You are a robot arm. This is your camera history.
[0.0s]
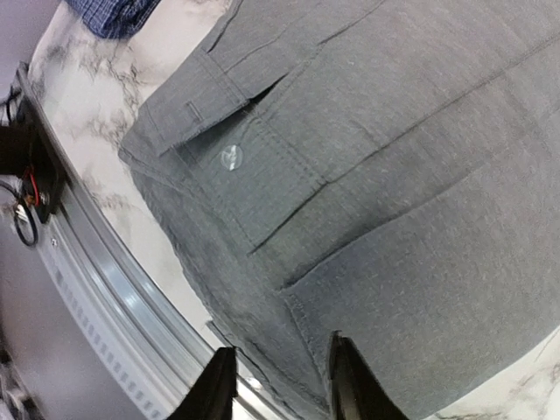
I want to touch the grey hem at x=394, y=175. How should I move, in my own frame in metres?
right 0.053; up 0.045; forward 0.058
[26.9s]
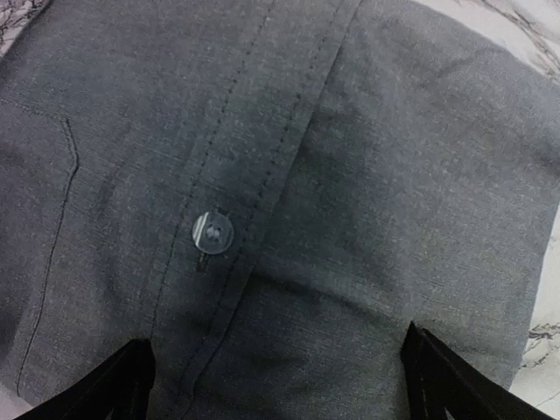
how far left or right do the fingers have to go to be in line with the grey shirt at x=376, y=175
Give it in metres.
right 0.036
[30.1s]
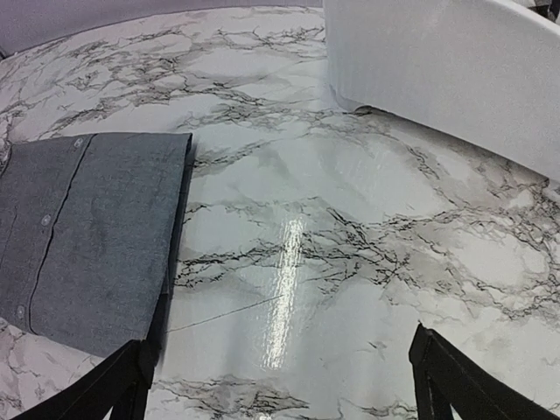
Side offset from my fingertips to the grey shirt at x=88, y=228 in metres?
left 0.160
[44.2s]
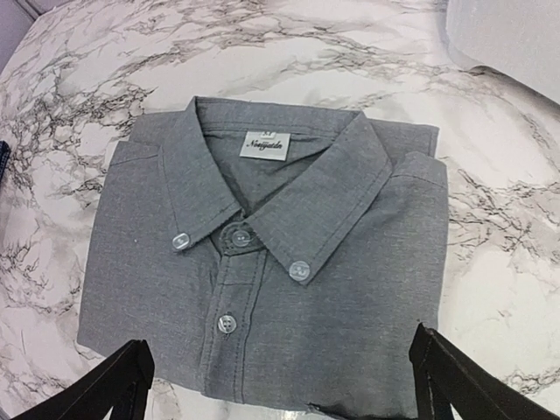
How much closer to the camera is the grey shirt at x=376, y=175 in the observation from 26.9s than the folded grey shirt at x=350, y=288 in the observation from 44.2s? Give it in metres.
0.062
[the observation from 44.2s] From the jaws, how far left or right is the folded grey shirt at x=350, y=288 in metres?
right 0.044
